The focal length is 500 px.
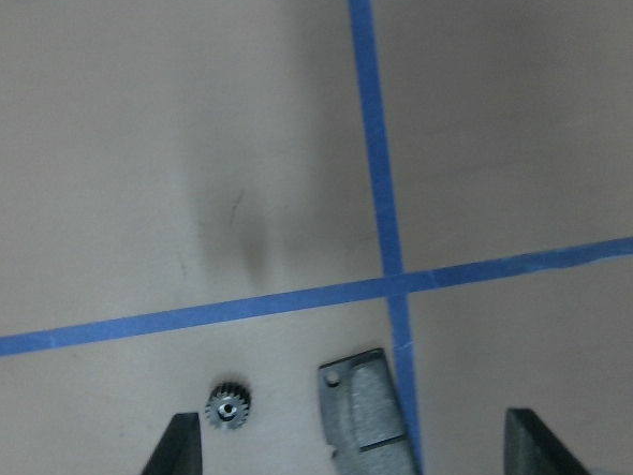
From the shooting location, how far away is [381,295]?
253 millimetres

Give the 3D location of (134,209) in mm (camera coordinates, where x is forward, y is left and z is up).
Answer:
(244, 90, 14)

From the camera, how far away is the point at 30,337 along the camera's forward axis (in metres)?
0.252

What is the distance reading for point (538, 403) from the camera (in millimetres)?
267

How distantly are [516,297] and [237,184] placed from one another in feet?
0.502

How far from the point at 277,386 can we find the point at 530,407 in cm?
13.6

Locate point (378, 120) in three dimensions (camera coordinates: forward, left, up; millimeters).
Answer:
(240, -30, 56)

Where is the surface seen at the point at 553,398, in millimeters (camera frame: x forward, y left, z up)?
(266, -127, -86)

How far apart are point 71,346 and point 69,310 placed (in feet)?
0.064

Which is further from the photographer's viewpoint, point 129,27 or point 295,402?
point 295,402

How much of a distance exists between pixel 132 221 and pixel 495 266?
0.601ft

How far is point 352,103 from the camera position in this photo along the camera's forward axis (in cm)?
23.8

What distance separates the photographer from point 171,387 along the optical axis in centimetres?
25.9

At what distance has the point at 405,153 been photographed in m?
0.243

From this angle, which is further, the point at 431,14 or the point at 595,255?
the point at 595,255

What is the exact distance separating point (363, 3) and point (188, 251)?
5.71 inches

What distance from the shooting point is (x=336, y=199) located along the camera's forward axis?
0.806 ft

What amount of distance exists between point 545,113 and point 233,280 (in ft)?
0.571

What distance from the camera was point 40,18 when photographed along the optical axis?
0.750 feet

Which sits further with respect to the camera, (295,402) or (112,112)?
(295,402)

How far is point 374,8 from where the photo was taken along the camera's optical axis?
232 mm
